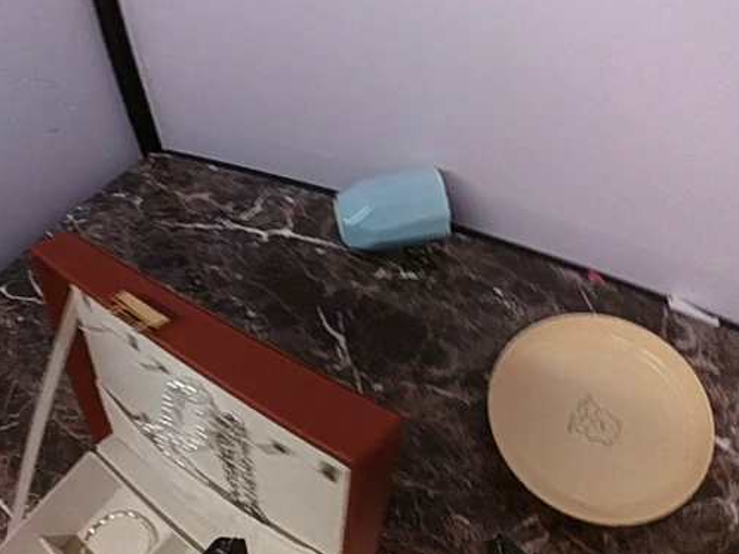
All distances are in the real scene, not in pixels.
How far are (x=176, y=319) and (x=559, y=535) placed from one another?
0.305 meters

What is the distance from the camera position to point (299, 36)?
54.5 centimetres

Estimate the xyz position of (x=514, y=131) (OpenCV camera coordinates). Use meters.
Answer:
(0.147, -0.149, 0.489)

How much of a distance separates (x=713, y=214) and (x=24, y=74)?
88.2cm

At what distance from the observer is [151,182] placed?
711 mm

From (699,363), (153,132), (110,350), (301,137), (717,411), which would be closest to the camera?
(110,350)

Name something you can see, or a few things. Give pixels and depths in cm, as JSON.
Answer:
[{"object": "plate", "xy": [599, 416], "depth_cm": 38.6}]

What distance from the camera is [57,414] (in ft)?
1.377

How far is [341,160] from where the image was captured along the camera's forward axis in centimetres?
63.6

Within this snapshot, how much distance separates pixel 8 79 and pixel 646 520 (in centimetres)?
88.5

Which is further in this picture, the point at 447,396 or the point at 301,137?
the point at 301,137

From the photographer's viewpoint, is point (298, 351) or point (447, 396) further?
point (298, 351)

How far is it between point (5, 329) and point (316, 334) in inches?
15.59

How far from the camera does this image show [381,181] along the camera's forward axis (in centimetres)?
52.4

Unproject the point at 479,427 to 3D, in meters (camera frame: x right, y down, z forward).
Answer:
(0.090, 0.122, 0.396)

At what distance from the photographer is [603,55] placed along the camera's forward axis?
0.393 meters

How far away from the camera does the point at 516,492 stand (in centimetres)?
35.1

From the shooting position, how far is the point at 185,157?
2.489 feet
